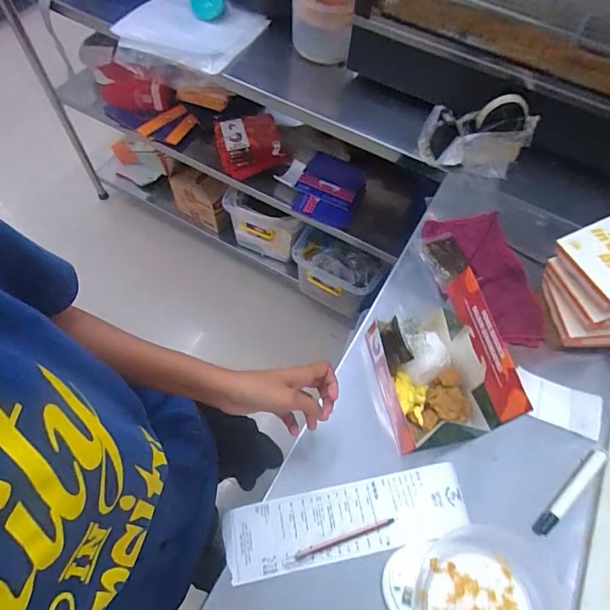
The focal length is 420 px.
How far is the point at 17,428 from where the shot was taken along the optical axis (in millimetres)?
221

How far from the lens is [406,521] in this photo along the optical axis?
51.2cm

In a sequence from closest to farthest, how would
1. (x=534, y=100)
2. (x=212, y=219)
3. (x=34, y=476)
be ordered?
(x=34, y=476) < (x=534, y=100) < (x=212, y=219)

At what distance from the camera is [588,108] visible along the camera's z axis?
793mm

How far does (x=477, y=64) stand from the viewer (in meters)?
0.830

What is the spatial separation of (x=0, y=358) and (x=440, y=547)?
1.586 feet

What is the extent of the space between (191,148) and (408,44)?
29.50 inches

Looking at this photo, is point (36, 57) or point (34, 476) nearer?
point (34, 476)

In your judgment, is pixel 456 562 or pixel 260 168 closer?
pixel 456 562

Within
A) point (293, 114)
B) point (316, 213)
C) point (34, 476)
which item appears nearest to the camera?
point (34, 476)

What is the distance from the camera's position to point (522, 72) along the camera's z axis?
827mm

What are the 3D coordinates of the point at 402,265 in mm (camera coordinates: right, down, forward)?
(165, -66, 717)

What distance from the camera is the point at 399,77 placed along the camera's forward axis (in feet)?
2.994

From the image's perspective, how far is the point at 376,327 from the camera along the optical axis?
1.976ft

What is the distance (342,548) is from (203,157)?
3.861ft

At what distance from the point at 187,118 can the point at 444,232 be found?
0.999 meters

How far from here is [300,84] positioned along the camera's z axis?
104.0 centimetres

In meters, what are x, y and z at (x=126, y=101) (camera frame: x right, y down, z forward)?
(-0.584, -0.665, 1.388)

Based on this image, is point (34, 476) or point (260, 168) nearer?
point (34, 476)

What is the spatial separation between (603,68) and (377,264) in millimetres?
677

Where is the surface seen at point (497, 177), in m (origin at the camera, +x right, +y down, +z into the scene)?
(0.383, -0.254, 0.845)

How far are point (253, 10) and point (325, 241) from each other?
24.65 inches

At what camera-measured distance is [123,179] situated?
1789 mm
